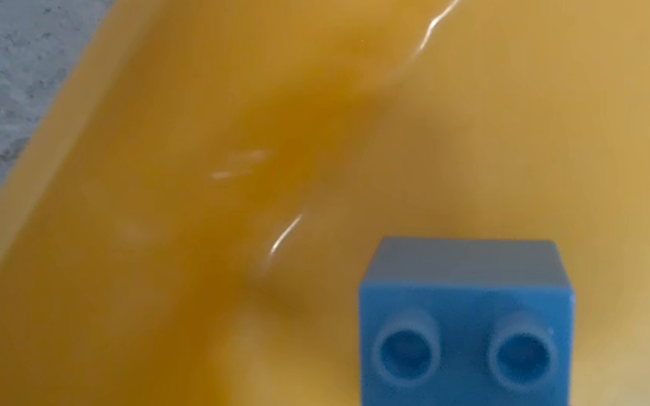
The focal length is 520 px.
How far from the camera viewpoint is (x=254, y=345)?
0.460ft

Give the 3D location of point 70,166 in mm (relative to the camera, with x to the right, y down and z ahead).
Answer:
(-32, -5, 80)

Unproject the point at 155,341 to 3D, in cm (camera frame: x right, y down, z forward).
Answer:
(-3.2, 2.5, 11.9)

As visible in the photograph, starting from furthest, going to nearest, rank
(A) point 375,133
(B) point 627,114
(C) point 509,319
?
(A) point 375,133 → (B) point 627,114 → (C) point 509,319

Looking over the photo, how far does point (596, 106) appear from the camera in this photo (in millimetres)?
102

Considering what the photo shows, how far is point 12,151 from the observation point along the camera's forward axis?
17.4cm

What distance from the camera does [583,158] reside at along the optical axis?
105mm

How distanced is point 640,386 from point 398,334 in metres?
0.070

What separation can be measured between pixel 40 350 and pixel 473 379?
2.70 inches

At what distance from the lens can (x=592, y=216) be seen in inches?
4.19

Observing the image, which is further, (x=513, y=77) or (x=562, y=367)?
(x=513, y=77)

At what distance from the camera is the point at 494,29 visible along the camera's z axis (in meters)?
0.108

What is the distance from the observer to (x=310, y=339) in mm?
138

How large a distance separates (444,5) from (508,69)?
0.063ft

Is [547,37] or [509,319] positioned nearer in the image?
[509,319]

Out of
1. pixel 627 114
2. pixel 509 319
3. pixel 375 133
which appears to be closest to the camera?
pixel 509 319

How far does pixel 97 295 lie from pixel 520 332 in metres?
0.071

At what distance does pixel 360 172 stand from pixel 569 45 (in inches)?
2.18

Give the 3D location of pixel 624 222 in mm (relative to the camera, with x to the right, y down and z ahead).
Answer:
(66, 5, 104)

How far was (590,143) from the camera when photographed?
0.104 metres

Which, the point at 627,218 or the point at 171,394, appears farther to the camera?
the point at 171,394

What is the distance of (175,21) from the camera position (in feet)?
0.235

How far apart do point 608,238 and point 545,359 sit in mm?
50
